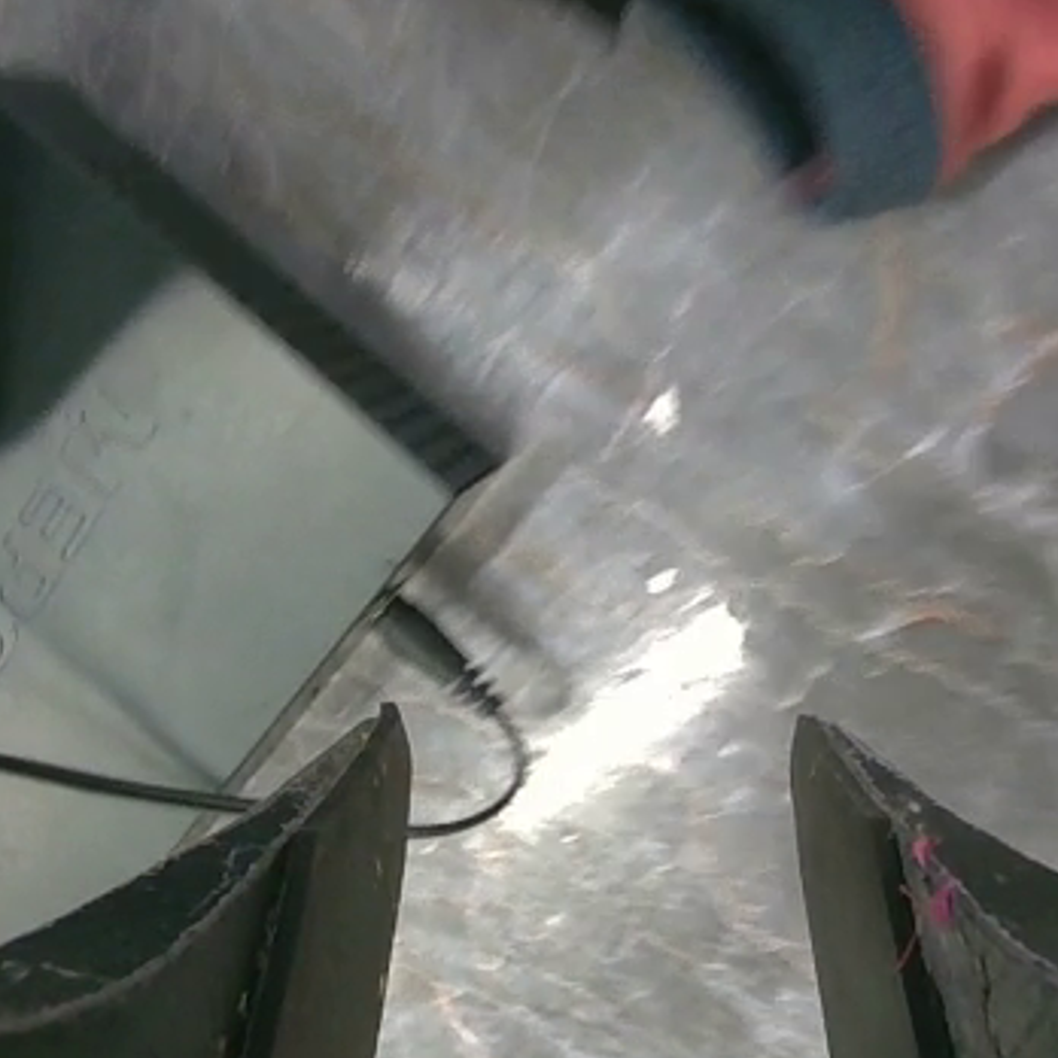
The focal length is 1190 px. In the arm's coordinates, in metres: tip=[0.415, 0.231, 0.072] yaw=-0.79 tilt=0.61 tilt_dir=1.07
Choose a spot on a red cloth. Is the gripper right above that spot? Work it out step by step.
Red cloth: at (1029, 19)
Going straight down, the gripper lands at: (669, 610)
Error right in the picture ≈ 0.048 m
Error up in the picture ≈ 0.086 m
Picture right, in the arm's axes = (cos(yaw), sin(yaw)) = (cos(-0.79), sin(-0.79)) = (0.704, -0.710)
Picture up, in the arm's axes = (-sin(yaw), cos(yaw)) = (0.710, 0.704)
Move = error right × picture right + error up × picture up = 0.048 × (0.704, -0.710) + 0.086 × (0.710, 0.704) = (0.095, 0.026) m
New position = tip + move = (0.415, 0.231) + (0.095, 0.026) = (0.510, 0.257) m
Length of the move = √(0.095² + 0.026²) = 0.098 m
Lined up (within 0.02 m)? 0.098 ≥ 0.02, so no
